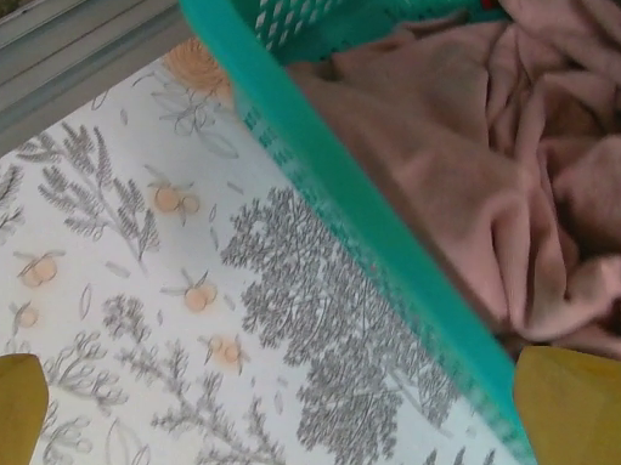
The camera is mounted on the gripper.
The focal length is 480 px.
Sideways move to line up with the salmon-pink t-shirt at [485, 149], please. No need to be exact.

3 inches to the right.

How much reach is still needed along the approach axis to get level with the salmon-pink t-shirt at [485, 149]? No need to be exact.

~4 inches.

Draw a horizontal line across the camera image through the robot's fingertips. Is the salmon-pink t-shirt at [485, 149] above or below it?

Above.

